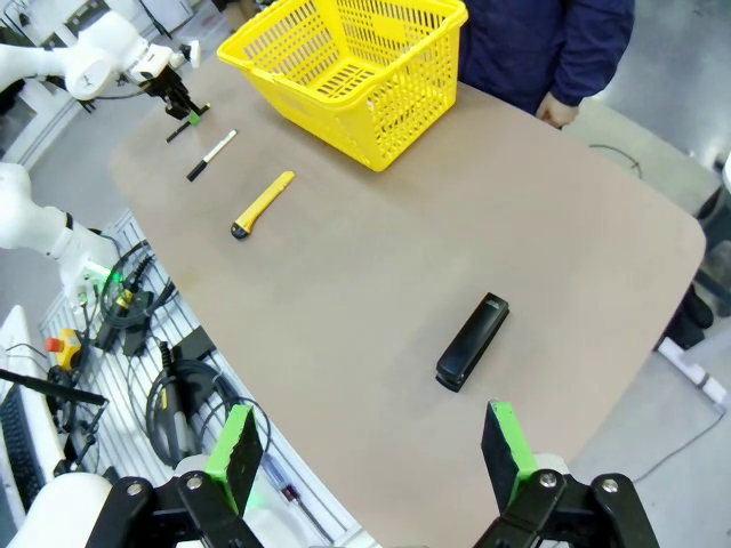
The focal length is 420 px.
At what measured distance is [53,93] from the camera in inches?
110.57

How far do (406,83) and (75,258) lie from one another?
77.5 cm

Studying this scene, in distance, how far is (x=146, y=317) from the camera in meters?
0.73

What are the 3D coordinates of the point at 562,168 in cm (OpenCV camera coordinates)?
(28.1, -16.3, 51.0)

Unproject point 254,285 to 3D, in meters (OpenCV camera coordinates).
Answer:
(-0.171, -0.002, 0.670)

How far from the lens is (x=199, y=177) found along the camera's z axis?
2.760 ft

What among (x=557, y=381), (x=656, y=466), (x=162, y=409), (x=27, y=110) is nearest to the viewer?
(x=557, y=381)

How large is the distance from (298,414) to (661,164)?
1.58 metres

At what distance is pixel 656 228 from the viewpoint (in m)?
0.43

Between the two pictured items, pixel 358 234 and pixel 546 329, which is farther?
pixel 358 234

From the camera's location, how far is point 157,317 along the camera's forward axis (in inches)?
29.28

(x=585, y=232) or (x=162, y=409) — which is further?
(x=162, y=409)

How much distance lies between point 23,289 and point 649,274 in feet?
10.46

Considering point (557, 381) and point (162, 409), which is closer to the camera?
point (557, 381)

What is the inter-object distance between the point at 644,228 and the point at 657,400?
2.360 feet

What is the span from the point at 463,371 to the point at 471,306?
10.5cm

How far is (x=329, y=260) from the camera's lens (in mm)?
623

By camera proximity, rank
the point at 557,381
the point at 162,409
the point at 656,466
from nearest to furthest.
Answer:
the point at 557,381, the point at 162,409, the point at 656,466

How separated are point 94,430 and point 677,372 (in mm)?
1409

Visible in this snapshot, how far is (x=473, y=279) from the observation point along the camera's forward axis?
516 millimetres

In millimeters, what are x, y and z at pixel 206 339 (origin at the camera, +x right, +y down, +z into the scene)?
(-254, 88, 662)

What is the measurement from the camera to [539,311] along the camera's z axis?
0.47 meters

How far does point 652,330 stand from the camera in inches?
15.49
